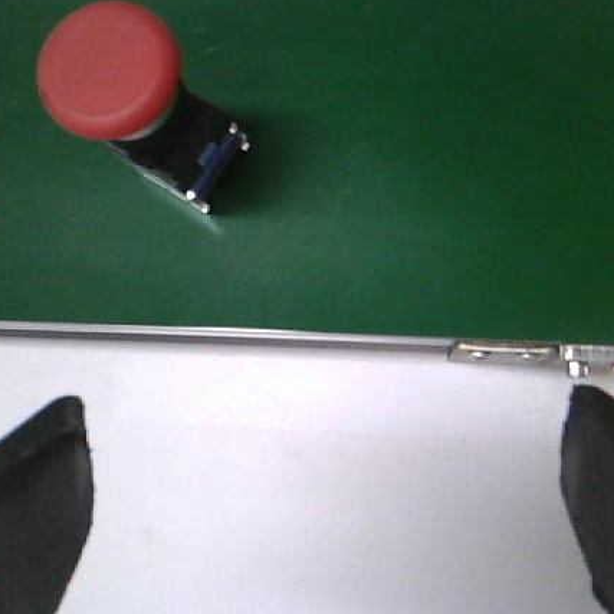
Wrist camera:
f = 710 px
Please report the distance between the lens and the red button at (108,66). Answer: 17.3 cm.
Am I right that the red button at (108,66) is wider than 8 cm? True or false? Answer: False.
